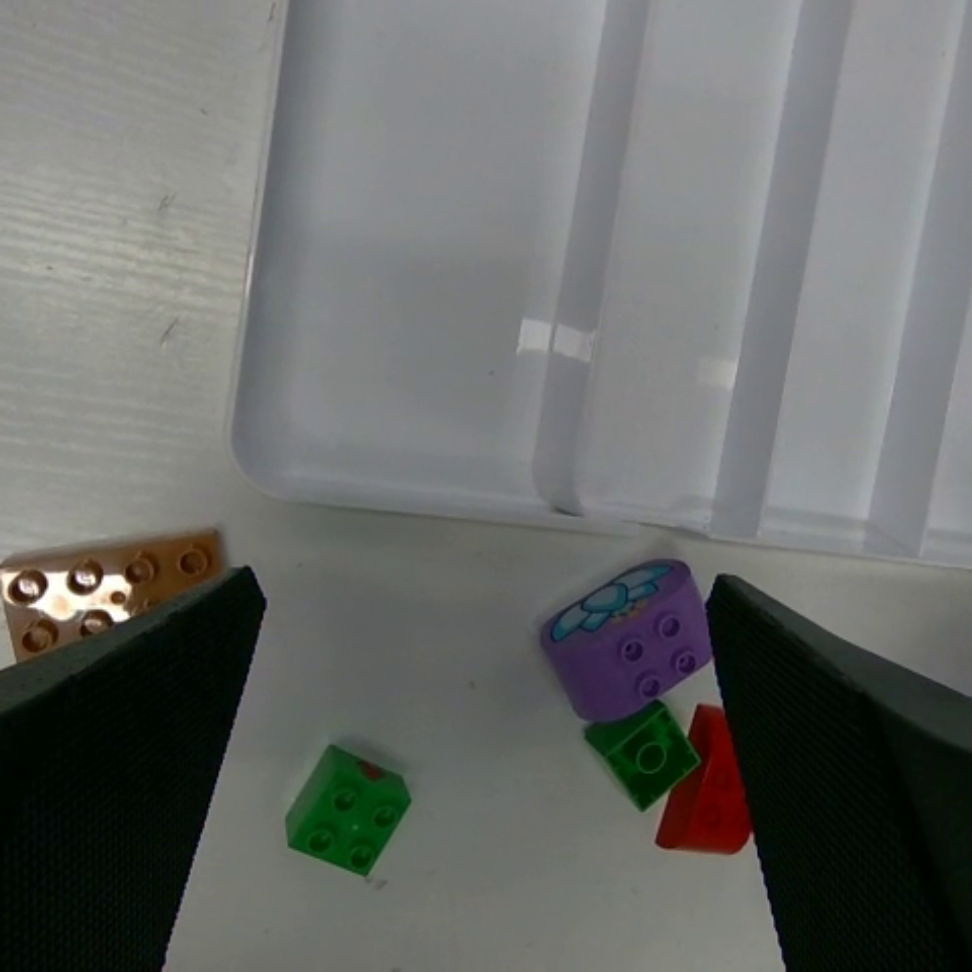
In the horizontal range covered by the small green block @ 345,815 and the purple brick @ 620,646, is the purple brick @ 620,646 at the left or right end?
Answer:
right
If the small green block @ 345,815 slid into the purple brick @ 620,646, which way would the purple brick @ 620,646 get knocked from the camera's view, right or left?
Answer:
right
